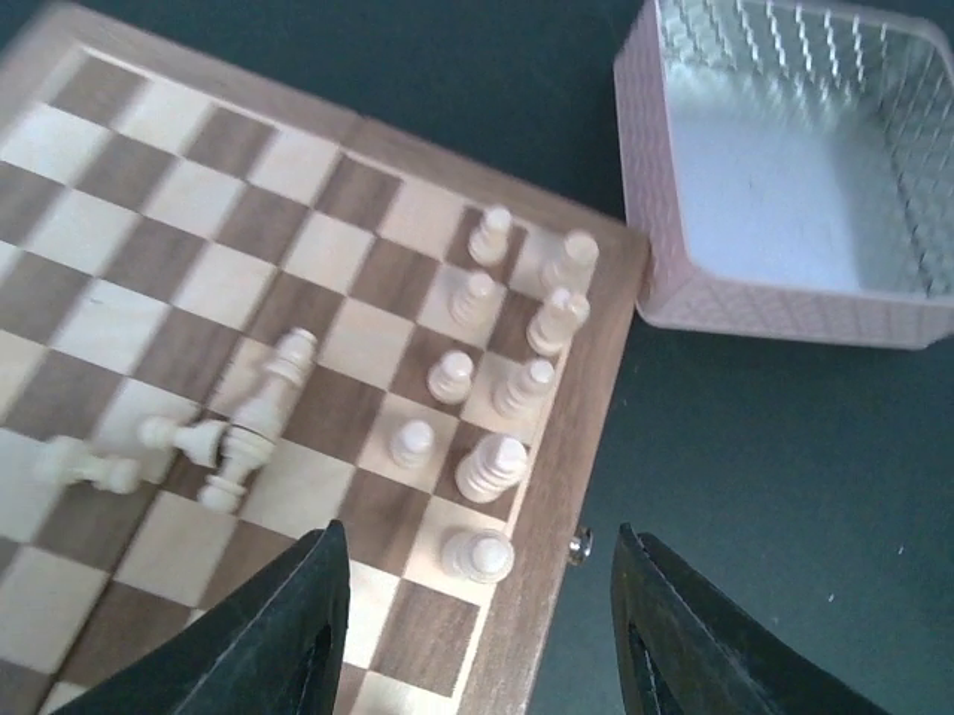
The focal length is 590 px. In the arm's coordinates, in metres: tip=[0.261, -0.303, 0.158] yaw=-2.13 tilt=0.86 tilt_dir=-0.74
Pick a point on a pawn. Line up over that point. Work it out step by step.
Pawn: pixel (452, 373)
Spot straight below the gripper: (417, 583)
Error right in the image ≈ 0.007 m
Error up in the image ≈ 0.068 m
Image right, in the arm's axes = (cos(yaw), sin(yaw)) = (cos(-2.13), sin(-2.13)) = (-0.531, -0.848)
Image up, in the arm's axes = (-sin(yaw), cos(yaw)) = (0.848, -0.531)
Move = error right * image right + error up * image up = 0.007 * (-0.531, -0.848) + 0.068 * (0.848, -0.531) = (0.054, -0.042) m
Goal = tip + move = (0.261, -0.303) + (0.054, -0.042) = (0.315, -0.345) m
Distance to move = sqrt(0.054^2 + (-0.042)^2) = 0.068 m
Lined up before the move (within 0.02 m)? 0.068 >= 0.02, so no
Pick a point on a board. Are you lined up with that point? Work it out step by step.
Board: pixel (187, 224)
Spot straight below the gripper: (417, 583)
Error right in the image ≈ -0.099 m
Error up in the image ≈ 0.133 m
Image right, in the arm's axes = (cos(yaw), sin(yaw)) = (cos(-2.13), sin(-2.13)) = (-0.531, -0.848)
Image up, in the arm's axes = (-sin(yaw), cos(yaw)) = (0.848, -0.531)
Move = error right * image right + error up * image up = -0.099 * (-0.531, -0.848) + 0.133 * (0.848, -0.531) = (0.165, 0.013) m
Goal = tip + move = (0.261, -0.303) + (0.165, 0.013) = (0.426, -0.290) m
Distance to move = sqrt(0.165^2 + 0.013^2) = 0.166 m
Lined up (within 0.02 m)? 0.166 >= 0.02, so no
